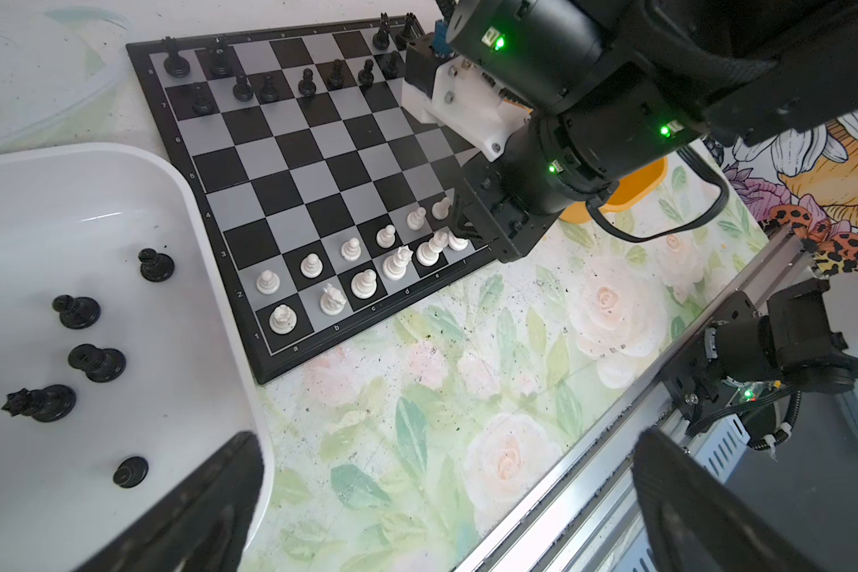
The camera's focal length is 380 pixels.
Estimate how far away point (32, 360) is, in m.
0.240
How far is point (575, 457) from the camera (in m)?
0.353
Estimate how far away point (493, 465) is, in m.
0.323
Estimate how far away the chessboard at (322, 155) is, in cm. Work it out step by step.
Real size: about 28.3 cm
Edges: (273, 29), (386, 316)
Apparent size = sqrt((386 - 273)^2 + (316 - 29)^2) = 308 px
Distance from the camera = focal length * real size / apparent size = 380 * 28.3 / 308 = 34.9 cm
